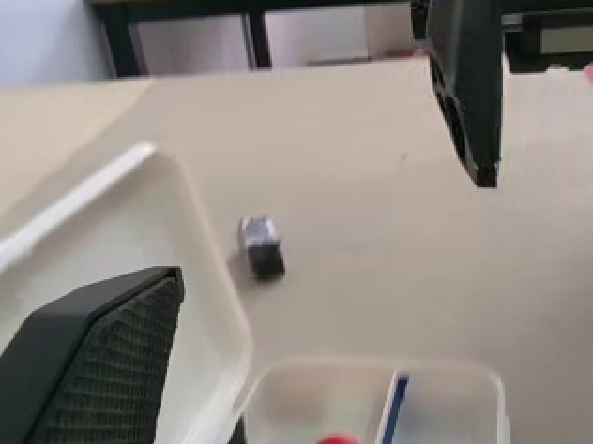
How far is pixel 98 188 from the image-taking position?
20.8 centimetres

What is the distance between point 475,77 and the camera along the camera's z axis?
0.17 metres

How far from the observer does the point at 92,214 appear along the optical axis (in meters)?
0.21

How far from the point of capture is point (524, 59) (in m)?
0.20

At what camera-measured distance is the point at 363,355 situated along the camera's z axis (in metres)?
0.29

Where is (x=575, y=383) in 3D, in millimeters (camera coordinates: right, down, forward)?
(100, 59, 257)

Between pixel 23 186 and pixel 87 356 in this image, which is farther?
pixel 23 186

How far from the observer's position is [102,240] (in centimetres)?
20.8

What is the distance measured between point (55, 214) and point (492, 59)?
0.368ft

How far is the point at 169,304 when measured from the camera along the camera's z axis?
0.10 m

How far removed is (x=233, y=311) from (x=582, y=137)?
1.029 feet

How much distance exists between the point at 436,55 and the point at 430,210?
225mm

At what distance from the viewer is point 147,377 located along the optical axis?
9.1 centimetres

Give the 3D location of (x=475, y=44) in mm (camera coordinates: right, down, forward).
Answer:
(41, -41, 169)

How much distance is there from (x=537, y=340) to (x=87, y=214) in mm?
177

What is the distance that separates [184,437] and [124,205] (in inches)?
2.83

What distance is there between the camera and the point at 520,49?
0.20 m

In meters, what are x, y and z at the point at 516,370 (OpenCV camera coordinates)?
(0.082, 0.056, 0.268)

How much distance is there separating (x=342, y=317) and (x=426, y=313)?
36 millimetres
